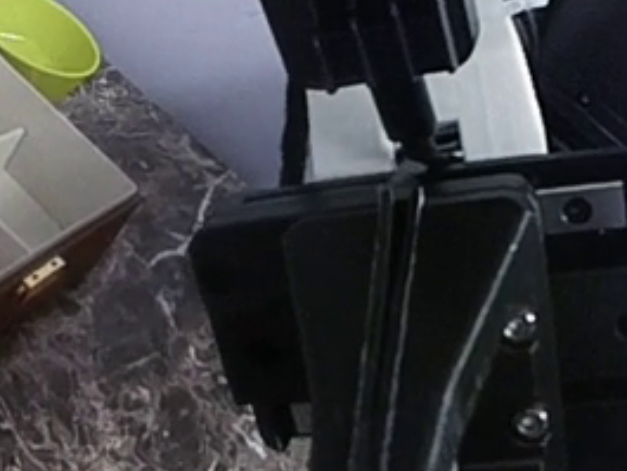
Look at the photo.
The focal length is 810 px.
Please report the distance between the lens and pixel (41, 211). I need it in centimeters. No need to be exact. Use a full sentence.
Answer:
Along the camera's viewing axis, pixel (41, 211) is 50 cm out.
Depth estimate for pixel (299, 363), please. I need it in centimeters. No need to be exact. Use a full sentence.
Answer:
Looking through the camera, pixel (299, 363) is about 18 cm away.
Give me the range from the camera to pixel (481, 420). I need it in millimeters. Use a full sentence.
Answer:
Pixel (481, 420) has a depth from the camera of 148 mm.
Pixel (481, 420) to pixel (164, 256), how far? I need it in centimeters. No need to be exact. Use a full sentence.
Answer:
In the real scene, pixel (481, 420) and pixel (164, 256) are separated by 44 cm, point to point.
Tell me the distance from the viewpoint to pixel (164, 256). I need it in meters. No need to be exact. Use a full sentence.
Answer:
Along the camera's viewing axis, pixel (164, 256) is 0.56 m out.
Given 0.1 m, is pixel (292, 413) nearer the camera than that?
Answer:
Nope
